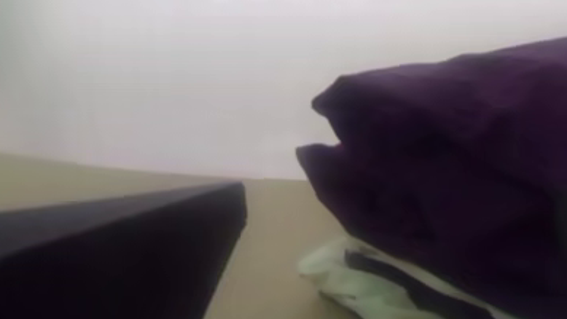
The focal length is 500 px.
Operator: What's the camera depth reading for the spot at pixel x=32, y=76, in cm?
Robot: 86.7 centimetres
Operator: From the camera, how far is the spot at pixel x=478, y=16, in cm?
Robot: 58.8 centimetres
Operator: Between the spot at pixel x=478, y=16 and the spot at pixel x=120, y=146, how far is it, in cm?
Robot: 60.9 centimetres
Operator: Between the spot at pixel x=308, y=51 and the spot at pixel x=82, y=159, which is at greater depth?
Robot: the spot at pixel x=82, y=159
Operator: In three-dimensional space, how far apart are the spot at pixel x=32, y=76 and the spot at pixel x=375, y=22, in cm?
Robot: 65.2 centimetres
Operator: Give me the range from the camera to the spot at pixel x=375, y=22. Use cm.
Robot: 63.4 centimetres
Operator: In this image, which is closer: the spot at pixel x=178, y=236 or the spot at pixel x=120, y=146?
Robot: the spot at pixel x=178, y=236
